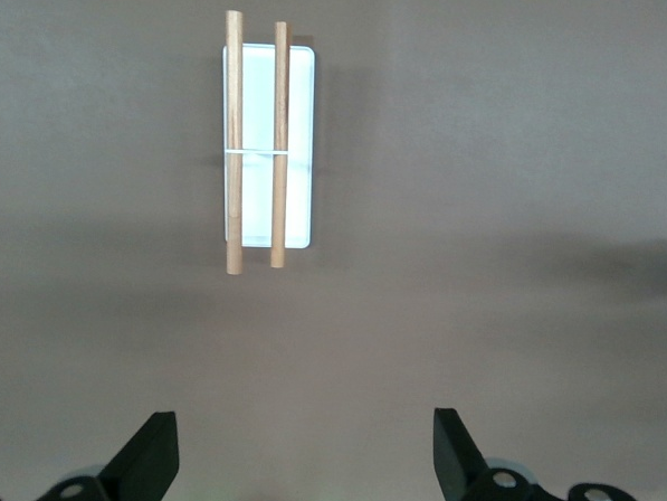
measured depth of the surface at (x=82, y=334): 573mm.
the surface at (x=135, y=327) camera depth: 574mm.
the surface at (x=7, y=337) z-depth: 569mm.
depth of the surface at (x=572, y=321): 599mm.
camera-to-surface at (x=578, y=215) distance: 567mm.
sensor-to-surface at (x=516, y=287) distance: 585mm.
